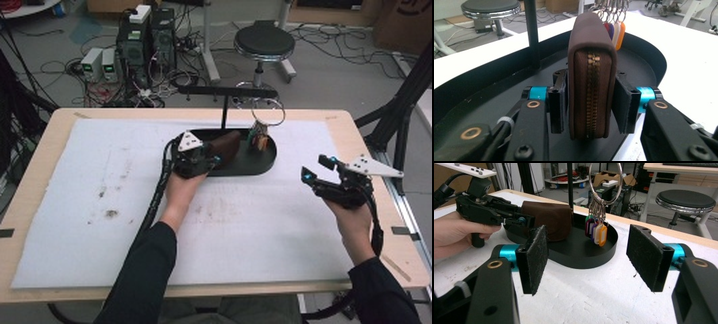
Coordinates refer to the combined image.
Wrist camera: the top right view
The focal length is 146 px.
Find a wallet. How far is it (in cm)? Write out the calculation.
Position in the image: (591, 80)
Opposite edges: (568, 76), (615, 76)
Apparent size = 615 − 568 = 47 px
Actual size ≈ 2.6 cm
Depth = focal length × actual size / apparent size = 146 × 2.6 / 47 = 8.1 cm
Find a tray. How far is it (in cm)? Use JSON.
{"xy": [483, 97], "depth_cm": 15.8}
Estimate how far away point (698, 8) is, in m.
2.09
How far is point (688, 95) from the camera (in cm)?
18.4
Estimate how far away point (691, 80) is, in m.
0.21
